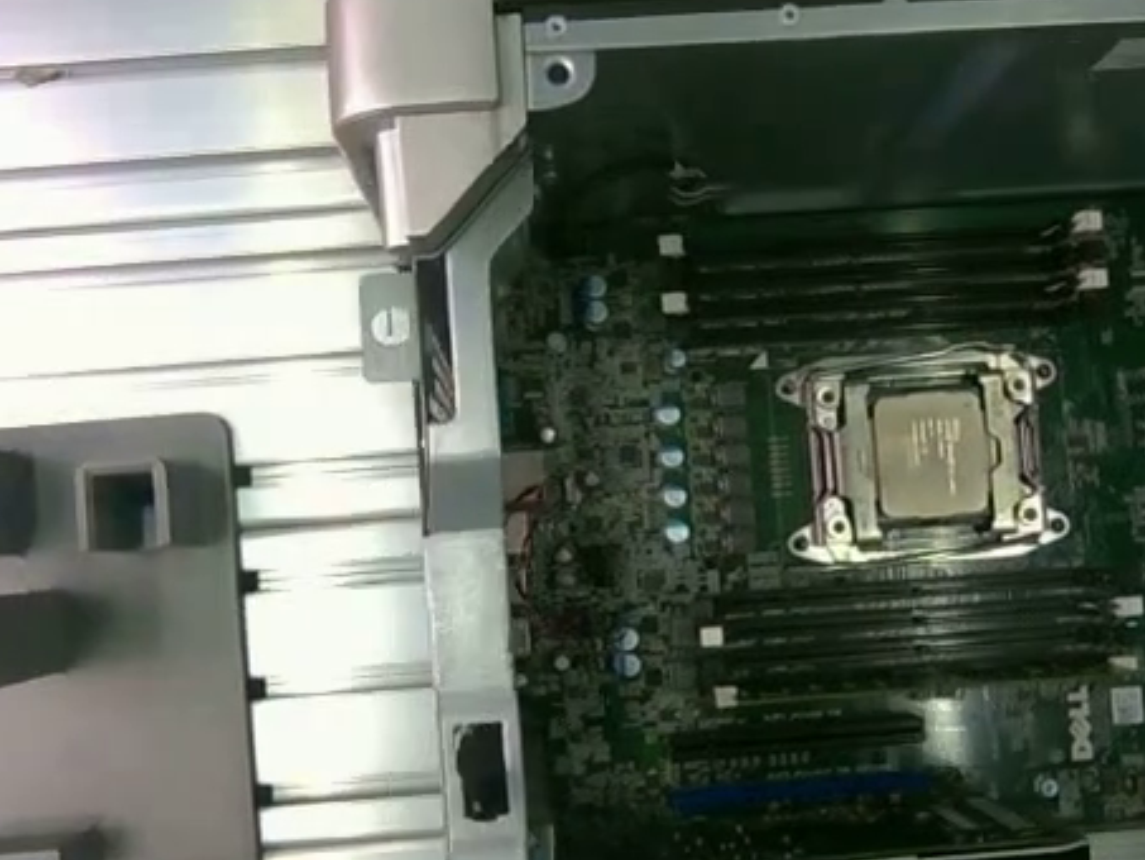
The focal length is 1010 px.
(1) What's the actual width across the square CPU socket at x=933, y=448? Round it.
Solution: 4 cm
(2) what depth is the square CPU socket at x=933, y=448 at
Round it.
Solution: 35 cm
